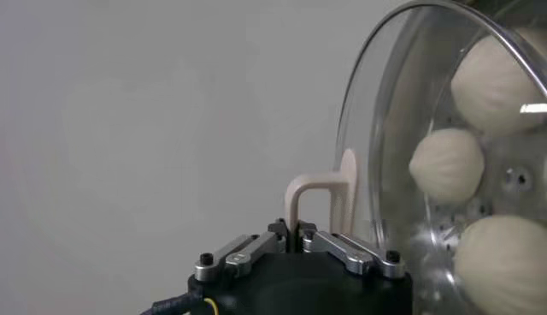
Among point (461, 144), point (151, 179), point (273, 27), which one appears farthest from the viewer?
point (151, 179)

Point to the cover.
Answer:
(376, 137)

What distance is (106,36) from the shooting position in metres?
0.504

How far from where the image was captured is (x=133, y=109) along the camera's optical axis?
518mm

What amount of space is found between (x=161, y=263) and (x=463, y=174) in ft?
1.742

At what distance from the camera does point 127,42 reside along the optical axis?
50.3 centimetres

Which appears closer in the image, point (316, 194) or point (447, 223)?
point (447, 223)

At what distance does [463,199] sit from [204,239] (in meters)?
0.434

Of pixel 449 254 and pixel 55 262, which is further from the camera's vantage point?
pixel 55 262

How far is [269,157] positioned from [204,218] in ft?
0.559

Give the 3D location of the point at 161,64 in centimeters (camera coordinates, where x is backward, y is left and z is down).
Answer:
(-50.4, 20.6, -17.2)

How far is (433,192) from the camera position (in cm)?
28.1

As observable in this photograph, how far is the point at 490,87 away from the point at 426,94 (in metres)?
0.109

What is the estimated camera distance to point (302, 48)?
494 mm

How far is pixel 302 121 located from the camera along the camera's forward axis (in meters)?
0.510

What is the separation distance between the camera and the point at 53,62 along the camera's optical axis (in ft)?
1.691

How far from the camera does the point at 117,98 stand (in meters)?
0.517

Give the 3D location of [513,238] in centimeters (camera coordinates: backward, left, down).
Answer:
(-19.2, -16.3, 5.4)
